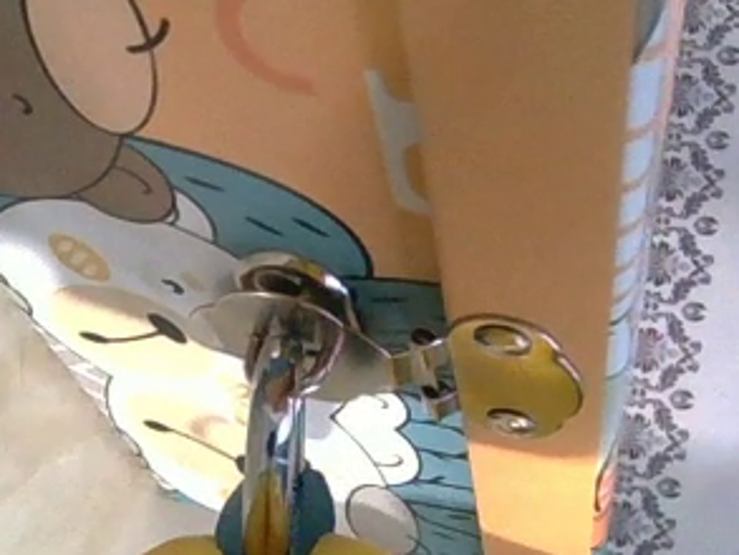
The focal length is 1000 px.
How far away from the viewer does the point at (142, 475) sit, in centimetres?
That's 16.3 cm.
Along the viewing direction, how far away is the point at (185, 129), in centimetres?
I'd estimate 7.9 cm.
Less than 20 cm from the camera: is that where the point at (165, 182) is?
yes
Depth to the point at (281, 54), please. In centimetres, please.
6.9 cm.
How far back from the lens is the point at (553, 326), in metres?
I'd estimate 0.085 m.
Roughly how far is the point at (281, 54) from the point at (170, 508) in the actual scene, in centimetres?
approx 12.4 cm
